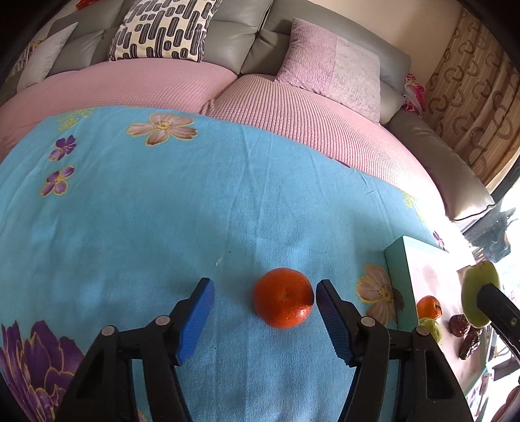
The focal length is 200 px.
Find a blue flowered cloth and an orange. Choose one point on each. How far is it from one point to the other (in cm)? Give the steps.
Blue flowered cloth: at (122, 205), depth ≈ 13.0 cm
Orange: at (284, 293), depth ≈ 11.1 cm
Difference in the image plane ≈ 13.7 cm
Depth difference = 13.0 - 11.1 = 1.9 cm
Distance = √(difference in the image plane² + depth difference²) = √(13.7² + 1.9²) = 13.8 cm
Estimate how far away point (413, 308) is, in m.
0.13
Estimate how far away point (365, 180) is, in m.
0.28
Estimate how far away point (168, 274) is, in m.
0.12
